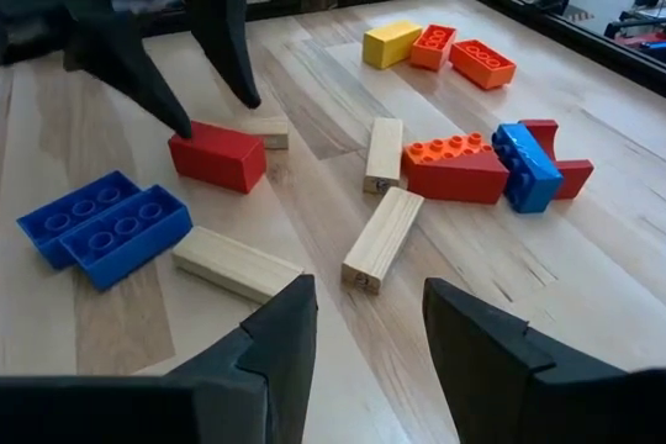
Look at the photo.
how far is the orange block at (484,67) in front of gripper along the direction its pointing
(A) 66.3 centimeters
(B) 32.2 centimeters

B

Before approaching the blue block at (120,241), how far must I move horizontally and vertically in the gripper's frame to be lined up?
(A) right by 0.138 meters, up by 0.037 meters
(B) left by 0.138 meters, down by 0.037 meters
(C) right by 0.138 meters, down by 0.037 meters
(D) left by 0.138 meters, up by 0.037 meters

B

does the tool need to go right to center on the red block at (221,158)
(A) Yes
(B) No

B

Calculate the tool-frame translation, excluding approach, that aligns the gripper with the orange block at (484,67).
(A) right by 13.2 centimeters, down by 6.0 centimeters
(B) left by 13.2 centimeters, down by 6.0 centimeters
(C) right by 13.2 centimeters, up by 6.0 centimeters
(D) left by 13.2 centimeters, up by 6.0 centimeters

C

